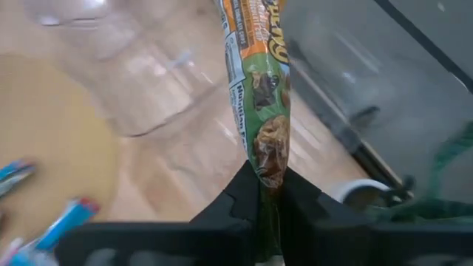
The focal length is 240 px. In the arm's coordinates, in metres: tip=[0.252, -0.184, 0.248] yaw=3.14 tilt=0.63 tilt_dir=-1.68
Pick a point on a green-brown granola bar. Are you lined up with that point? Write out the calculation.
Green-brown granola bar: pixel (263, 103)
Where the gripper would land if lowered straight down: (258, 173)
Error right in the picture ~ -0.002 m
Error up in the picture ~ 0.021 m
Picture right, in the arm's axes = (cos(yaw), sin(yaw)) = (cos(3.14), sin(3.14)) = (-1.000, 0.002)
Picture up, in the arm's axes = (-sin(yaw), cos(yaw)) = (-0.002, -1.000)
Move = error right * picture right + error up * picture up = -0.002 * (-1.000, 0.002) + 0.021 * (-0.002, -1.000) = (0.002, -0.021) m
Target = tip + move = (0.252, -0.184) + (0.002, -0.021) = (0.254, -0.205) m
Distance to move = sqrt(0.002**2 + (-0.021)**2) = 0.021 m
Lined up (within 0.02 m)? 0.021 >= 0.02, so no
